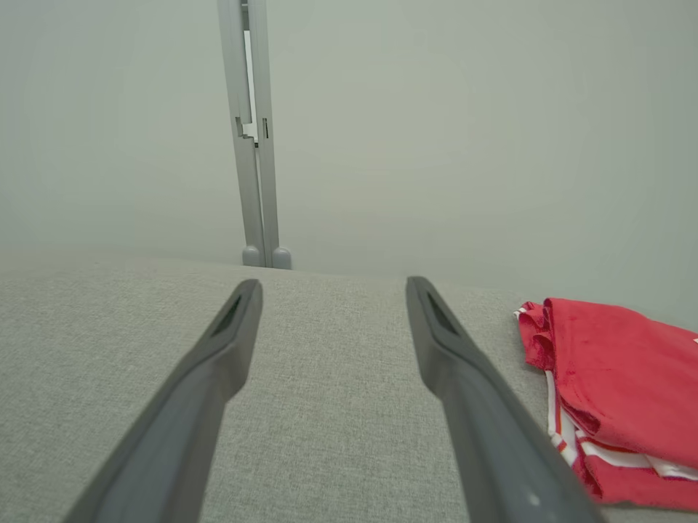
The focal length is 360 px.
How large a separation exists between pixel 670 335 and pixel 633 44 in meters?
0.487

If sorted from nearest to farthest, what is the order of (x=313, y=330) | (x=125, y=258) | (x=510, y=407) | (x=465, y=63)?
(x=510, y=407), (x=313, y=330), (x=125, y=258), (x=465, y=63)

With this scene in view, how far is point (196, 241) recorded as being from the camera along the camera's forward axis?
2.521 feet

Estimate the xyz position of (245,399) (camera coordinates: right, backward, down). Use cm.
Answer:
(-7.3, -24.8, 9.8)

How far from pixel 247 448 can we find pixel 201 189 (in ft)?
1.998

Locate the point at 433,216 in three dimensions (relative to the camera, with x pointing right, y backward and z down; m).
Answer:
(0.160, -0.700, -0.087)

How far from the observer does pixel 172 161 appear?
0.688 metres

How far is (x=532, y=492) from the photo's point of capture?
5.6 centimetres

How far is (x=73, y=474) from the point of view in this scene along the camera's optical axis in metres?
0.193

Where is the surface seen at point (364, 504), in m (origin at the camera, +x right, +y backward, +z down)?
(0.008, -0.196, 0.133)

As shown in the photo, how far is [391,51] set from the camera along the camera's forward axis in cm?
57.6

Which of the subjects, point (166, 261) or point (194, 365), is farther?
point (166, 261)

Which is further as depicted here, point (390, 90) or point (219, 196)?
point (219, 196)

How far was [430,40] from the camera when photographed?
1.857 feet

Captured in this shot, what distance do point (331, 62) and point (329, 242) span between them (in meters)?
0.330

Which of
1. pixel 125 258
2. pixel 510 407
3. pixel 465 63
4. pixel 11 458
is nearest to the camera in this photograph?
pixel 510 407

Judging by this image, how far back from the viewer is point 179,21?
57.5cm

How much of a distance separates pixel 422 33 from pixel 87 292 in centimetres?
58.9

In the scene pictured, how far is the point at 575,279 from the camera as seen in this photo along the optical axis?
741 millimetres

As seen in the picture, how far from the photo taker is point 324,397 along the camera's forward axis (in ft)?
0.841

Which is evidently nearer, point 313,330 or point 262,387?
point 262,387

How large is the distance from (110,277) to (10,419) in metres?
0.195

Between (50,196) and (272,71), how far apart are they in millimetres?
581
